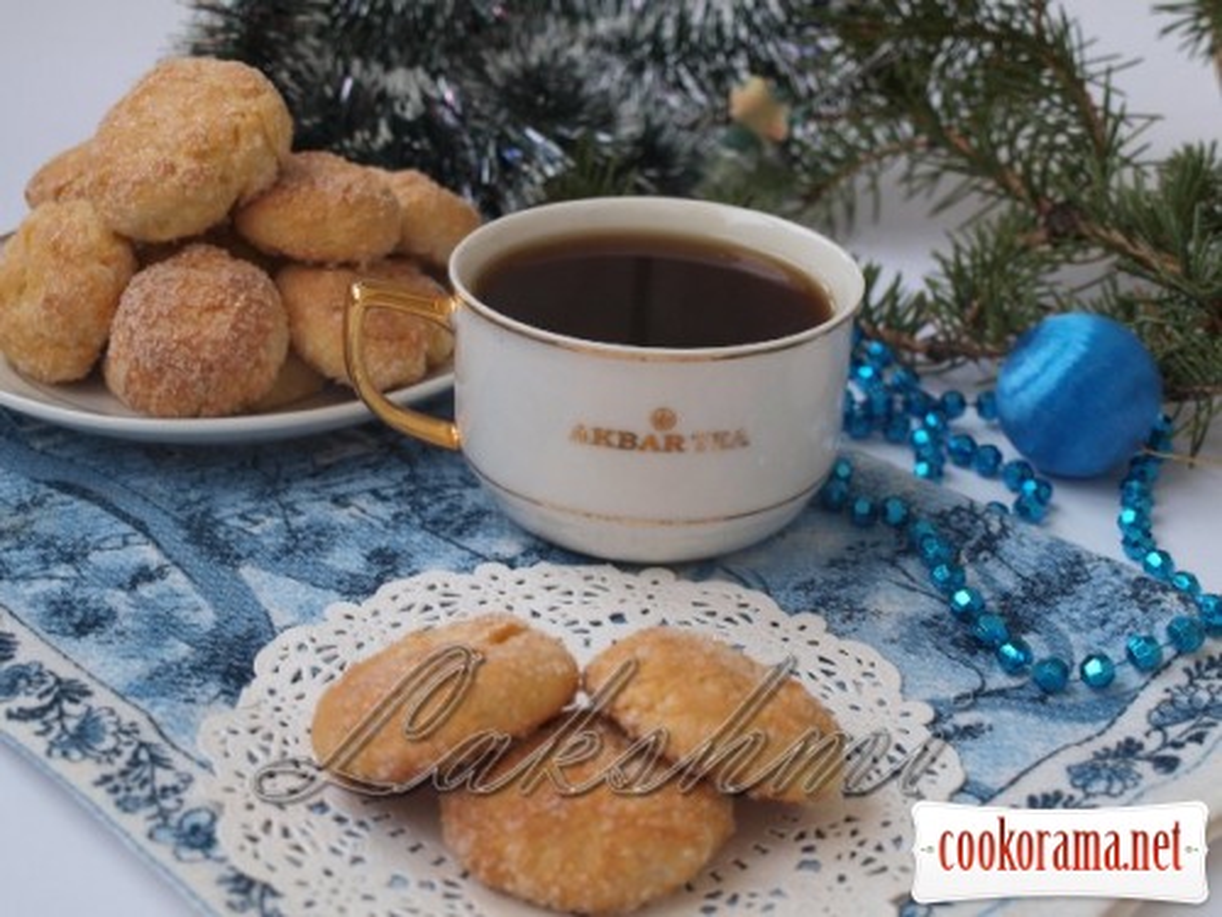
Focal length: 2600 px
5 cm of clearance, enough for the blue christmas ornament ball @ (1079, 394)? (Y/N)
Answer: Y
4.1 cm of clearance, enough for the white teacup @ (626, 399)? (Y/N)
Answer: N
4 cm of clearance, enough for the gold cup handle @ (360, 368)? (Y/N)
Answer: Y
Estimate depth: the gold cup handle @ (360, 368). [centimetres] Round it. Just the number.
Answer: 61
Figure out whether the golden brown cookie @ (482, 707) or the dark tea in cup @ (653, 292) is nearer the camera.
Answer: golden brown cookie
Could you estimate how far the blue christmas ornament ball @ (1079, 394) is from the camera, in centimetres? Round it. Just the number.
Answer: 63
